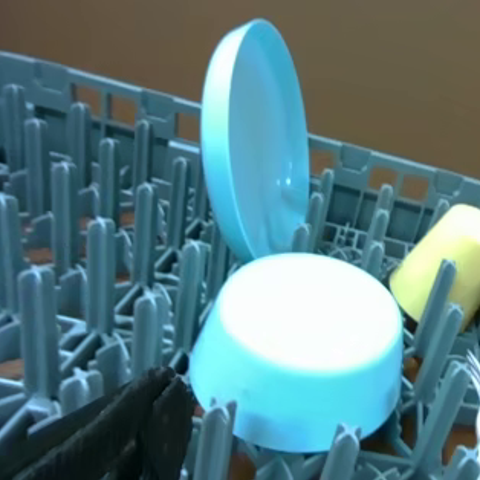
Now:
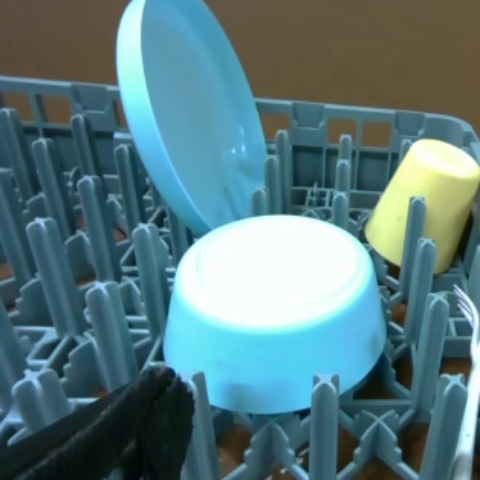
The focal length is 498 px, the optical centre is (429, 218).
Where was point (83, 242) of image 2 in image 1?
[124, 241]
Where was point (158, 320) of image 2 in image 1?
[184, 332]
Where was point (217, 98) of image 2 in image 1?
[276, 129]
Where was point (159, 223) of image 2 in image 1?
[196, 236]
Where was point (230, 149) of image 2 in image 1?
[276, 179]
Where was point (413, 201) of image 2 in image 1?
[445, 263]
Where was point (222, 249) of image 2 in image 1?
[266, 281]
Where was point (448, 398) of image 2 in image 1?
[461, 471]
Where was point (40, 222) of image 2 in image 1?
[101, 222]
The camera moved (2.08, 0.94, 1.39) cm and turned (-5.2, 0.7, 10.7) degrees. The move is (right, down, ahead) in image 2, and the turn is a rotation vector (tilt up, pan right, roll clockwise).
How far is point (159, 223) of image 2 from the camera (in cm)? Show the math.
In image 1: (196, 236)
Lens distortion: small
Without the rotation = (196, 236) rotated by (5.2, -0.7, -10.7) degrees = (193, 235)
Shift in x = 193 - 159 = 34 px
Pixels from centre = 193 - 429 = -236 px
Depth = (focal length · move right - pixels from centre · move ahead) / shift = (498 · 2.08 - (-236) · 1.39) / 34 = (1035.84 - (-328.04)) / 34 = 1363.88 / 34 = 40.1 cm
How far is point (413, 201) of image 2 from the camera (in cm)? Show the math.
In image 1: (445, 263)
Lens distortion: small
Without the rotation = (445, 263) rotated by (5.2, -0.7, -10.7) degrees = (443, 215)
Shift in x = 443 - 413 = 30 px
Pixels from centre = 443 - 429 = 14 px
Depth = (focal length · move right - pixels from centre · move ahead) / shift = (498 · 2.08 - 14 · 1.39) / 30 = (1035.84 - 19.46) / 30 = 1016.38 / 30 = 33.9 cm
